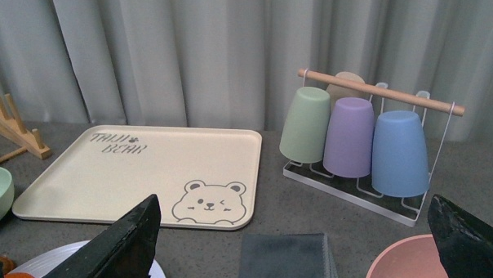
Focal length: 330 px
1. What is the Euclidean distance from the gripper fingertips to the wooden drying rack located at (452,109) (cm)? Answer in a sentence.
Distance from the claw tips to the wooden drying rack located at (452,109) is estimated at 41.7 cm.
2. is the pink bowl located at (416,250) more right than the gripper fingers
Yes
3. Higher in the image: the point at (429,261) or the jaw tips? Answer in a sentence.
The jaw tips are higher in the image.
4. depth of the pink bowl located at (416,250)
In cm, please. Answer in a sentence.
In this image, the depth of the pink bowl located at (416,250) is roughly 34.5 cm.
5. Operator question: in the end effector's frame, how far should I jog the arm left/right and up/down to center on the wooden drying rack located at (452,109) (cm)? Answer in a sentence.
To line the gripper up with the wooden drying rack located at (452,109) in its own frame, it should move 24.7 cm to the right and 12.3 cm down.
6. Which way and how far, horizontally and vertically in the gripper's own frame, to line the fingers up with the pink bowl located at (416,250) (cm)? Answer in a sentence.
To center the pink bowl located at (416,250) on the tool axis, the gripper moves 15.8 cm to the right and 21.5 cm down.
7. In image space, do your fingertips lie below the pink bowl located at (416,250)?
No.
